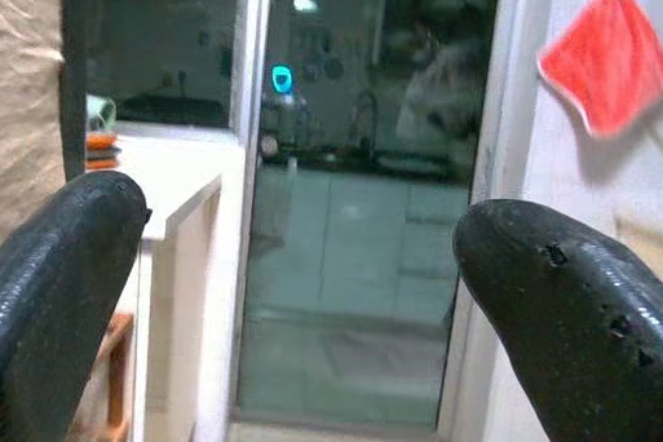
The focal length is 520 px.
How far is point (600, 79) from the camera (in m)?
0.968
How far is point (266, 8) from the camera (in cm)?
113.1
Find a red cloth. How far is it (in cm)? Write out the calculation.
Position in the image: (608, 57)
Edges: (579, 13), (656, 102)
Size in the image = √((656 − 579)² + (102 − 13)²) = 118 px
Actual size ≈ 21.5 cm
Depth = focal length × actual size / size in the image = 520 × 21.5 / 118 = 94.7 cm
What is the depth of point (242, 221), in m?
1.194
